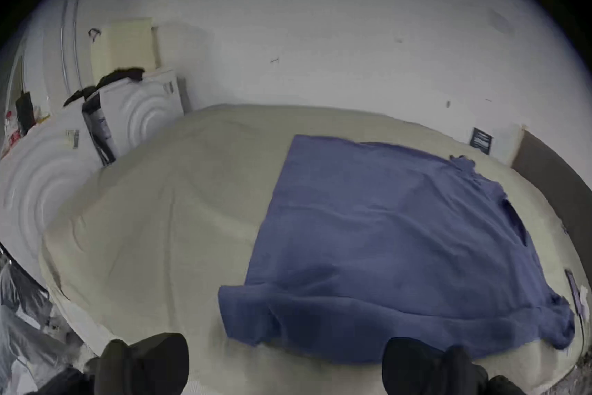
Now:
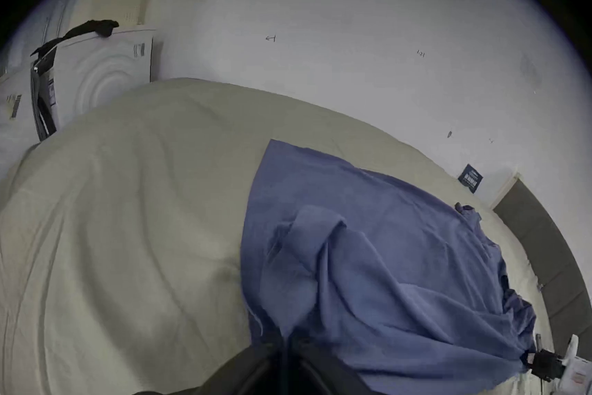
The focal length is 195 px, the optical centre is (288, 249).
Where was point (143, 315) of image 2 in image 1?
[241, 208]
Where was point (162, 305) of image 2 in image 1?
[251, 203]
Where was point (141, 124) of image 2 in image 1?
[202, 140]
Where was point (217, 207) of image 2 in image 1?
[271, 169]
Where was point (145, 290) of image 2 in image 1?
[240, 200]
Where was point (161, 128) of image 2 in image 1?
[219, 140]
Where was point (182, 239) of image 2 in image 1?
[256, 181]
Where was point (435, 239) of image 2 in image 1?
[416, 172]
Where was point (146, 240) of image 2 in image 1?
[236, 184]
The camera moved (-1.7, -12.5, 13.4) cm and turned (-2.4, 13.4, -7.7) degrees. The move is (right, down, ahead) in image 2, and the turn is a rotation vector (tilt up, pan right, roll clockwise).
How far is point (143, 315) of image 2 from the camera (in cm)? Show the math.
In image 1: (241, 208)
Lens distortion: too large to triangulate
Depth by eye: about 10.4 cm
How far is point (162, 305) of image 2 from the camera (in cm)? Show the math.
In image 1: (251, 203)
Lens distortion: too large to triangulate
Depth by eye: about 11.3 cm
